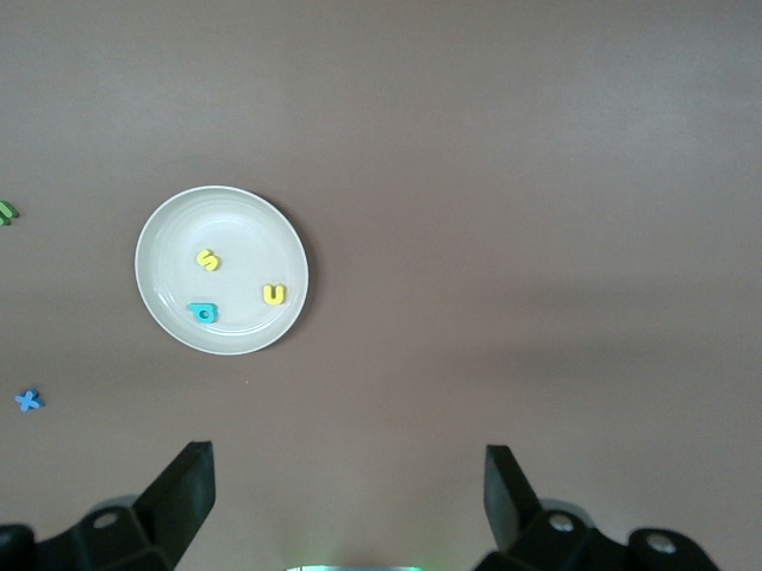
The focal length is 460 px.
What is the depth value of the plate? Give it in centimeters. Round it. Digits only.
54
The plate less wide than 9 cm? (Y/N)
N
